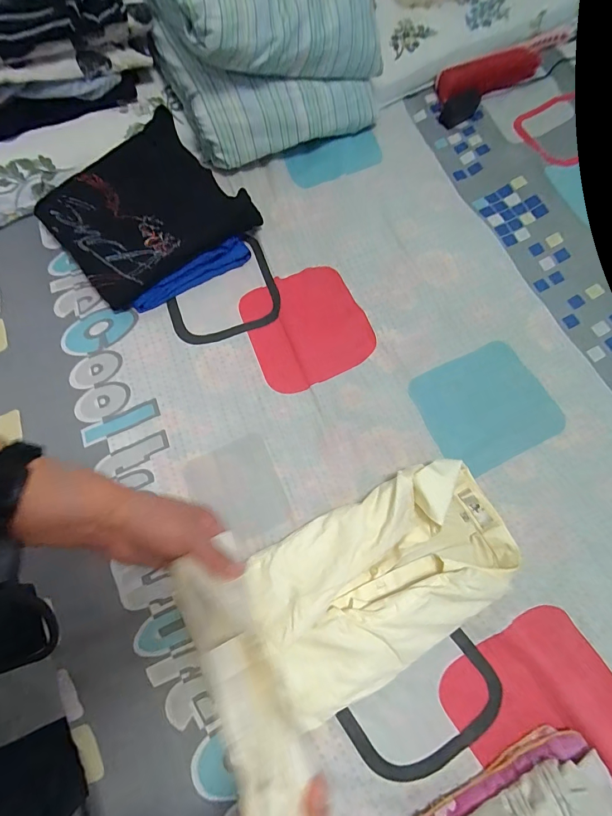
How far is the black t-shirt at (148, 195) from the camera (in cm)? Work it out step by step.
Endpoints: (103, 300), (245, 189)
True size ≈ 29.5 cm
Apparent size = √((245 − 103)² + (300 − 189)²) = 180 px
Focal length ≈ 390 px
Depth = focal length × true size ÷ apparent size = 390 × 29.5 ÷ 180 = 63.9 cm
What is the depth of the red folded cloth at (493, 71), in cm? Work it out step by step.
Endpoints: (435, 89), (539, 59)
True size ≈ 22.9 cm
Apparent size = √((539 − 435)² + (89 − 59)²) = 108 px
Depth = focal length × true size ÷ apparent size = 390 × 22.9 ÷ 108 = 82.7 cm
